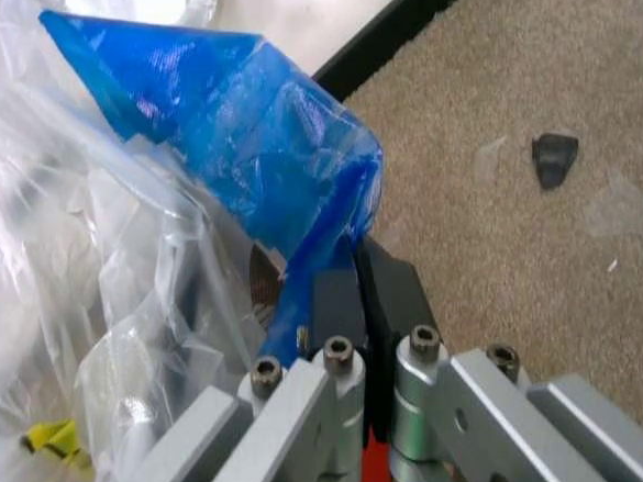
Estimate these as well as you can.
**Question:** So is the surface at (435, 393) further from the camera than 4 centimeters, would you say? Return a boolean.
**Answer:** true

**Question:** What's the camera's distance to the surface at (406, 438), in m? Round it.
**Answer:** roughly 0.09 meters

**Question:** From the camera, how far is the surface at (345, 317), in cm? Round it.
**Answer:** roughly 10 centimeters

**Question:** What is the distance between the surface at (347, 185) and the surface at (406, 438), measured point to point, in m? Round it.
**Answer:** roughly 0.07 meters

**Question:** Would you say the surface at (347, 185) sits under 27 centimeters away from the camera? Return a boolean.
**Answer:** true

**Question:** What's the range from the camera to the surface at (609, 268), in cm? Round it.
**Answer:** roughly 28 centimeters

